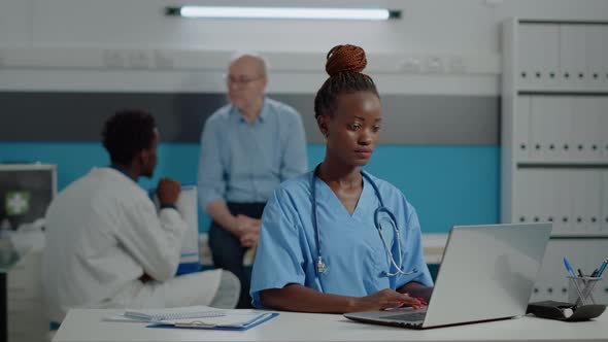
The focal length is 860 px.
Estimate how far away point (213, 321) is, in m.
1.701
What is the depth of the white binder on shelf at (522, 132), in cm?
456.2
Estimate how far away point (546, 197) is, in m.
4.570
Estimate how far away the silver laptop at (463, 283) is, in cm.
166.3
